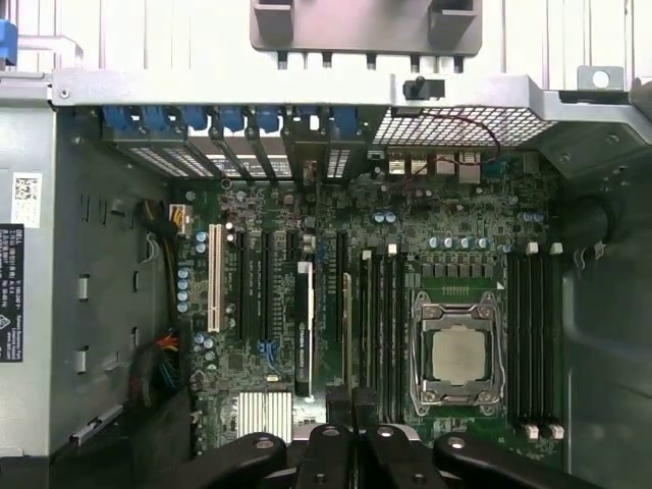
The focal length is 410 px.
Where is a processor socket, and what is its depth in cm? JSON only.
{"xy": [454, 356], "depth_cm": 32.7}
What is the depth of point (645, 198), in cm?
25.2
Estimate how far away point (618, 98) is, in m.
0.21
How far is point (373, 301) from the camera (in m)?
0.33
